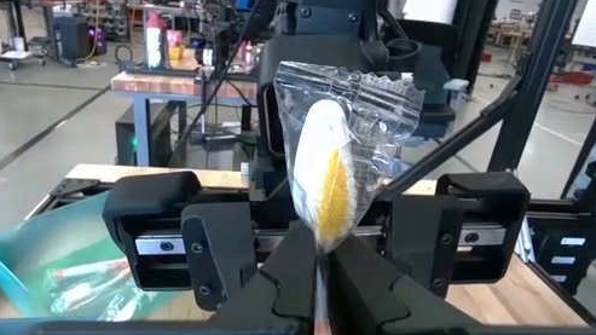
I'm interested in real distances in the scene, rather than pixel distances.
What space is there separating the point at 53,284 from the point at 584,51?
6.204 metres

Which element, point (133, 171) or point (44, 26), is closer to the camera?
point (133, 171)

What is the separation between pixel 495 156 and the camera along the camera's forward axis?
67.2 centimetres

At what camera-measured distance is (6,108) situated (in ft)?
11.839

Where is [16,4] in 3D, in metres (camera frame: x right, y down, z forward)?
(-3.473, -2.011, 4.691)

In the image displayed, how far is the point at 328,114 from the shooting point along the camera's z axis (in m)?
0.098

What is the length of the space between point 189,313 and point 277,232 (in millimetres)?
317

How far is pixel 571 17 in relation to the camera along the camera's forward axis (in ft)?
1.909

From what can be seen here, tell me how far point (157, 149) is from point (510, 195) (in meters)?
2.028

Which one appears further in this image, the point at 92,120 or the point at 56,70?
the point at 56,70

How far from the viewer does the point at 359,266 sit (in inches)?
3.09

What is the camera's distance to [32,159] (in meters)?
2.702

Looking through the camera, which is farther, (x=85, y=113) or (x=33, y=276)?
(x=85, y=113)

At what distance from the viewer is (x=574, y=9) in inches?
22.82

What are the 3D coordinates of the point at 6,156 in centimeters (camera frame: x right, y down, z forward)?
(-209.1, -7.9, 270.0)

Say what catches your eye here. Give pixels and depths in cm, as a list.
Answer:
- teal bin (39,261): 47.4 cm

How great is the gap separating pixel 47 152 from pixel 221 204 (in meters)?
3.241

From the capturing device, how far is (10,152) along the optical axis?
108.75 inches
